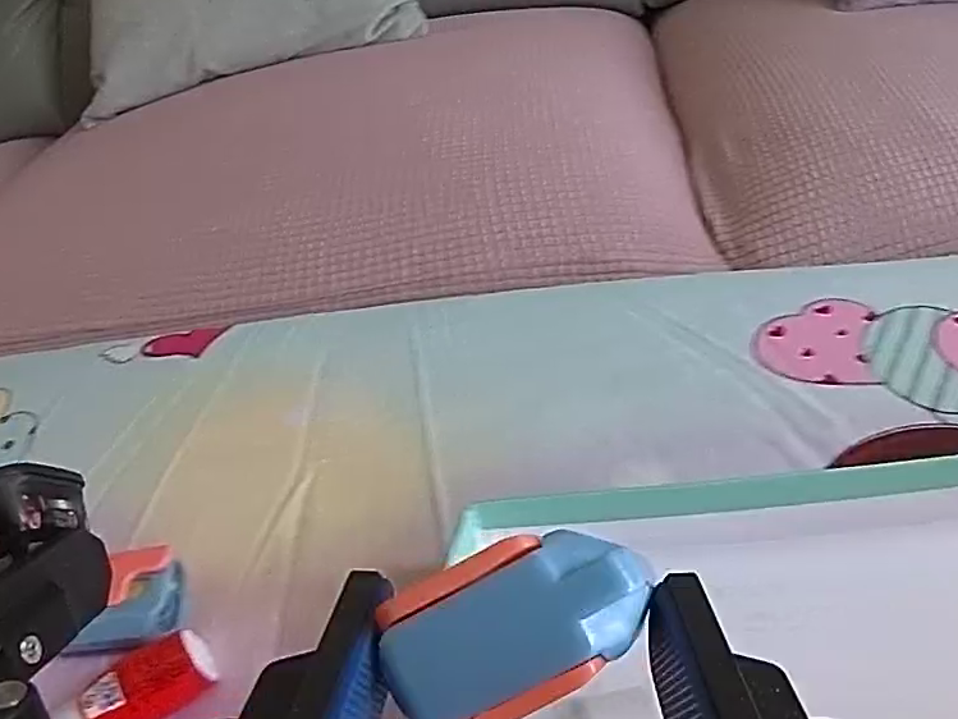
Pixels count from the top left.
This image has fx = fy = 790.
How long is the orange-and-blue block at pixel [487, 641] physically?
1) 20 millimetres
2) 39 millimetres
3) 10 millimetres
2
